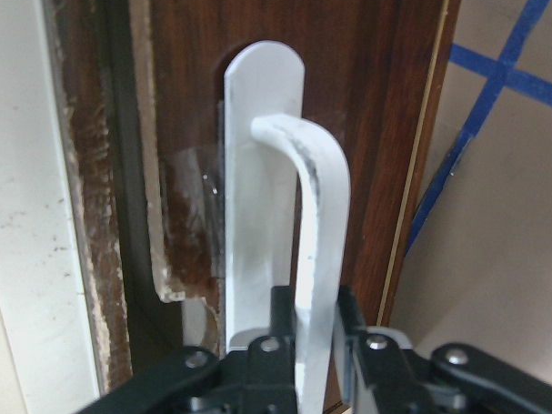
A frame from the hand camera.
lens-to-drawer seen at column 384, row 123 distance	9.1 inches
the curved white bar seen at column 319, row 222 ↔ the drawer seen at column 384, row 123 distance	5.2 inches
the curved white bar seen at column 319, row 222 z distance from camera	4.6 inches
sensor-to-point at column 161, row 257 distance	5.2 inches
